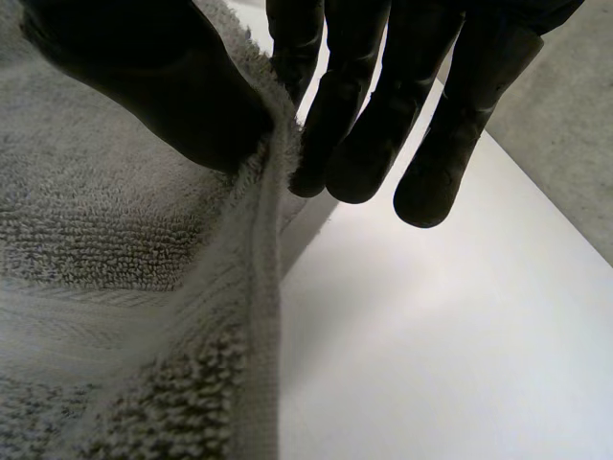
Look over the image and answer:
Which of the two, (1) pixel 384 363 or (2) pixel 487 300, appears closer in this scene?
(1) pixel 384 363

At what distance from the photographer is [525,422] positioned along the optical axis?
0.848 feet

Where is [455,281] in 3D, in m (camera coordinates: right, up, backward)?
(0.129, -0.046, -0.320)

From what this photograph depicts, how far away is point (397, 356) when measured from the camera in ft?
0.798

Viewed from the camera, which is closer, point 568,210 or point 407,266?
point 407,266

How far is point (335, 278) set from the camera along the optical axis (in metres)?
0.265

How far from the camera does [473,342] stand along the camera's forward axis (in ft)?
0.929

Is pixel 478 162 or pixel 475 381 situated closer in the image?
pixel 475 381

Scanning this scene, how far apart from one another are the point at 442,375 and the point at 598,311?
11.48 inches

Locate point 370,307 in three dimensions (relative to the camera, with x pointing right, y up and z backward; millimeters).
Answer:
(46, -55, -260)

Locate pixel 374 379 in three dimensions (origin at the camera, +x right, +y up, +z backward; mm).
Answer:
(43, -92, -226)

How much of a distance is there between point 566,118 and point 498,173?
130 mm

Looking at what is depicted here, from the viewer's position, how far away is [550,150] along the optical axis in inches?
22.01

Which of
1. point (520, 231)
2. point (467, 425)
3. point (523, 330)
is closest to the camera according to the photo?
point (467, 425)

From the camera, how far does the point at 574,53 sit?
1.703 ft

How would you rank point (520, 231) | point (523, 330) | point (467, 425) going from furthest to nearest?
1. point (520, 231)
2. point (523, 330)
3. point (467, 425)

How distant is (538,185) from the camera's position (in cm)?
57.7

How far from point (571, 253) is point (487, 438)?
0.354m

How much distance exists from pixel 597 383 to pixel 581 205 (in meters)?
0.306

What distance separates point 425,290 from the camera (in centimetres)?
29.4

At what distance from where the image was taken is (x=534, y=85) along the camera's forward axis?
561mm

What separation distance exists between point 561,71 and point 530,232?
0.257 metres

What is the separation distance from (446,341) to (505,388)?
0.176 feet
